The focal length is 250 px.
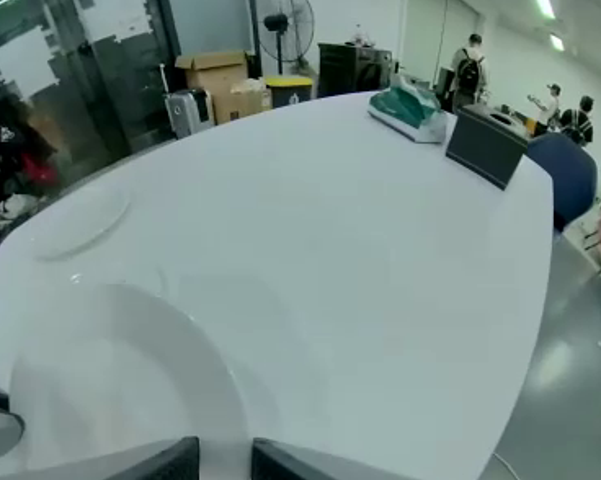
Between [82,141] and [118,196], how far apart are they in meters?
2.54

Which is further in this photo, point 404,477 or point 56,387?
point 404,477

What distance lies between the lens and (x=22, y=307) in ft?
0.48

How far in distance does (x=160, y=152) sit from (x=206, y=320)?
37.5 centimetres

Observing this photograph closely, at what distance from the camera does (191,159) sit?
15.05 inches

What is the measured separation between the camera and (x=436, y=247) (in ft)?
0.89

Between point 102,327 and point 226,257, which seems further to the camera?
point 226,257

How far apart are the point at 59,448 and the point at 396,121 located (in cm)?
66.5

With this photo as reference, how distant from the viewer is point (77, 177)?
1.93 metres

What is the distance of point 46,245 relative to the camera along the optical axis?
22.0 cm

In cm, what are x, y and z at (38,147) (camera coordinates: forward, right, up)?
(128.7, -188.7, 92.0)

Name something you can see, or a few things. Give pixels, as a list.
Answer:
- pedestal fan (276,12)

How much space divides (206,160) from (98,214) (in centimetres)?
18.0

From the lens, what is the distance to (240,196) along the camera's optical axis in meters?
0.30

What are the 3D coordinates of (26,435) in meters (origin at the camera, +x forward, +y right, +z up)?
(0.053, -0.154, -0.103)

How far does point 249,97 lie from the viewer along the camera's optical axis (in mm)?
2022

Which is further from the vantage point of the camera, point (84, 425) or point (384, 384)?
point (384, 384)

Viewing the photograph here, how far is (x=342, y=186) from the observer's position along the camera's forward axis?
33.4cm
